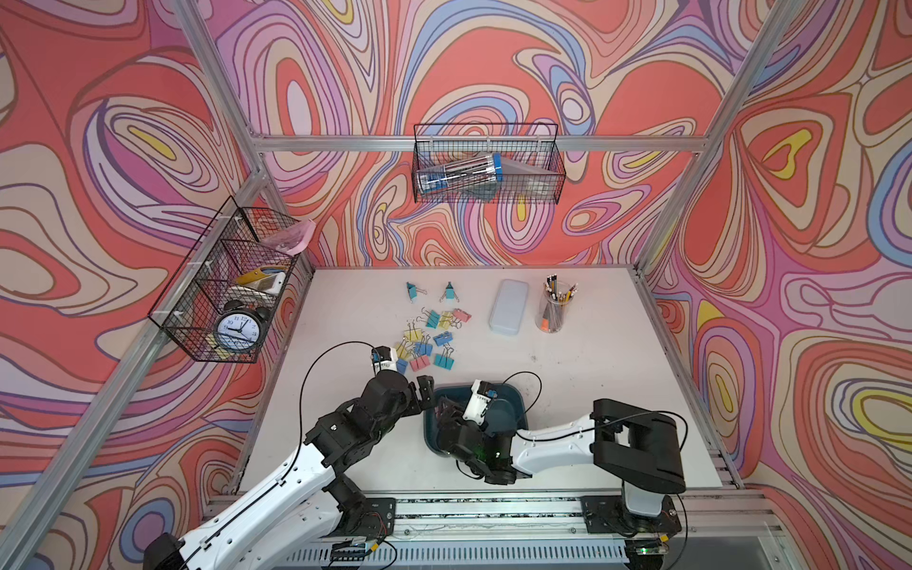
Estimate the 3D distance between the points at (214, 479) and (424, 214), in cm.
87.0
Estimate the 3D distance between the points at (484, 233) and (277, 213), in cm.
61.8
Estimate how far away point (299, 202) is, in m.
1.050
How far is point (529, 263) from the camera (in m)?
1.252
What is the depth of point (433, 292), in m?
1.129
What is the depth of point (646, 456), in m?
0.458
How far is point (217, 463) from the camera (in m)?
0.794
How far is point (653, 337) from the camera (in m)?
1.051
